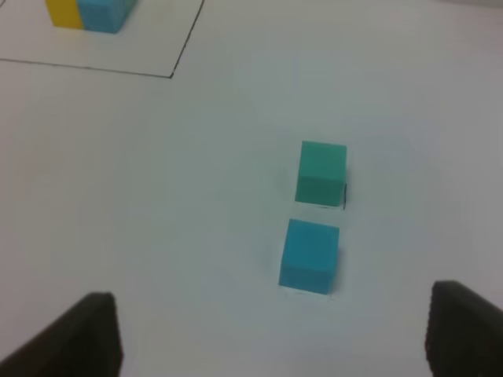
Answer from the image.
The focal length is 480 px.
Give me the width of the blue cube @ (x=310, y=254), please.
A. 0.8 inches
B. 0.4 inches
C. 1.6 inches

C.

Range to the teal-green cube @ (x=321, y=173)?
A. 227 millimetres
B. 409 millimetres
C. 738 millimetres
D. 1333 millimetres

B.

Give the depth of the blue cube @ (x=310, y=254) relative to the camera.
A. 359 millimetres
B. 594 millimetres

A.

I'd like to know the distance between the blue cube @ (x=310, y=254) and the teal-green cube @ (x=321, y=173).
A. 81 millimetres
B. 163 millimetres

A.

